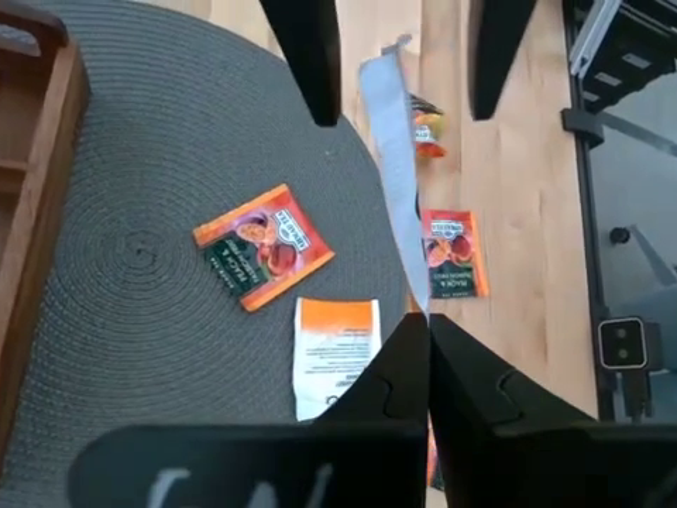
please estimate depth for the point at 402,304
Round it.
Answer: 35 centimeters
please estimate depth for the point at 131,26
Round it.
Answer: 34 centimeters
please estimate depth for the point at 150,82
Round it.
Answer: 33 centimeters
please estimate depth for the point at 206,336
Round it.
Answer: 30 centimeters
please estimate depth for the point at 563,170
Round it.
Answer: 46 centimeters
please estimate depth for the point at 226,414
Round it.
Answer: 29 centimeters
